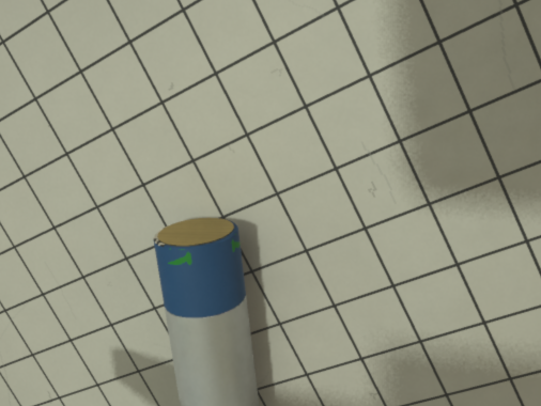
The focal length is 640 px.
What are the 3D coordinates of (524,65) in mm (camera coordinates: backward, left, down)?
(-92, -36, -20)

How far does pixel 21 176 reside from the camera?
0.401 feet

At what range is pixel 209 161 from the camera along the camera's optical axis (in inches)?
4.35

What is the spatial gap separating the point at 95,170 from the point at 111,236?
13mm

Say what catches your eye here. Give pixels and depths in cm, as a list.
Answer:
- battery (211, 340): 10.6 cm

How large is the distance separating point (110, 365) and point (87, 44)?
0.213ft

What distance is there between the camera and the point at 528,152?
3.76 inches

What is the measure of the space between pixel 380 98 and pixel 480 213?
2.4 centimetres

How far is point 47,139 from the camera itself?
4.65 inches

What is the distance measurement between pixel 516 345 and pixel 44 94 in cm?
9.3

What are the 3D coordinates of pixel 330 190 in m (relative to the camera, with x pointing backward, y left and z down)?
(-0.106, -0.010, -0.002)

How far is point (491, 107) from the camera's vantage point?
0.095 m

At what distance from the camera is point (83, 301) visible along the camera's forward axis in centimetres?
12.8

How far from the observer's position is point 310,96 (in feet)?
0.334

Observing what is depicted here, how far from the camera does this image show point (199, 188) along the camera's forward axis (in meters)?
0.113
